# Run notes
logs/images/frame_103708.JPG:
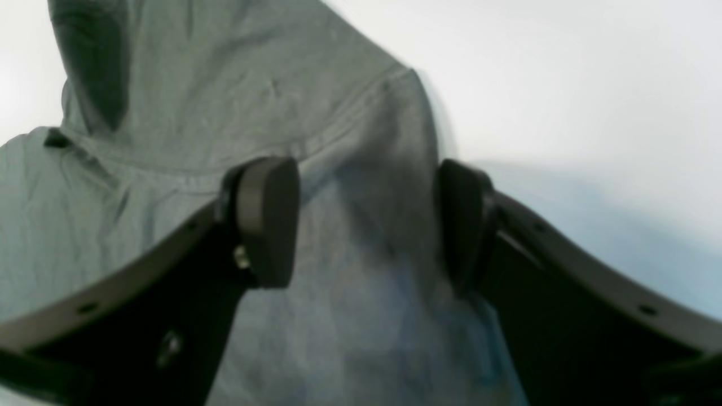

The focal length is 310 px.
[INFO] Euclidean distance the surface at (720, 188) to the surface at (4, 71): 34.0cm
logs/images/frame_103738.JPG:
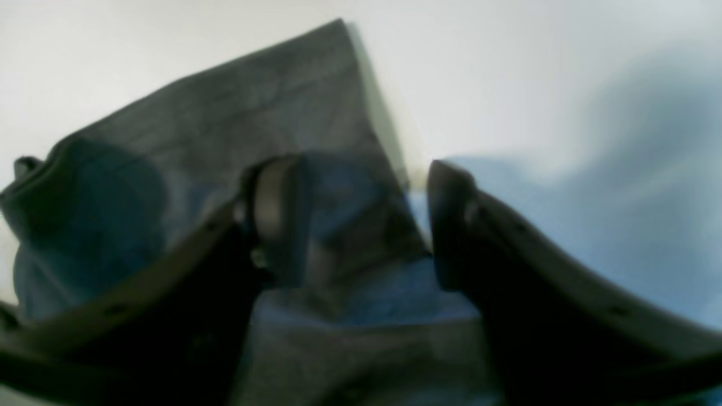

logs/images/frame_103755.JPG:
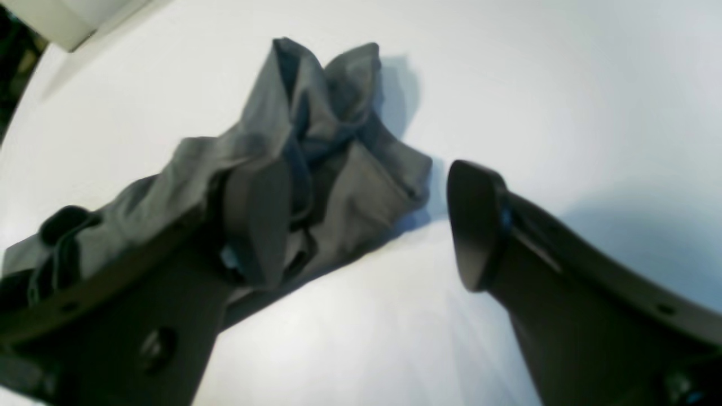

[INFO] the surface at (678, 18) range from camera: 17.3cm
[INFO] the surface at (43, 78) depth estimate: 54.6cm
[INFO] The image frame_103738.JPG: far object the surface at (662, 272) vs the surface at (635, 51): the surface at (662, 272)
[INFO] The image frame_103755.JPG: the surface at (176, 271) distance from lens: 6.6cm
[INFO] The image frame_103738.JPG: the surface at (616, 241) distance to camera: 13.0cm
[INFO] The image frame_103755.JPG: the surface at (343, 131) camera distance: 18.6cm
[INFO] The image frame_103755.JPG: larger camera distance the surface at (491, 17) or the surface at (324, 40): the surface at (324, 40)
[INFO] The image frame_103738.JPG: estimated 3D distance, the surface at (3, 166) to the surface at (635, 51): 25.1cm
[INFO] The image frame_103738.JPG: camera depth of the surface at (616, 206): 12.6cm
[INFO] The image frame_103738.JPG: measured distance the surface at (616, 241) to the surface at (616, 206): 1.6cm
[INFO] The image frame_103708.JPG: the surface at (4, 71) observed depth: 17.6cm
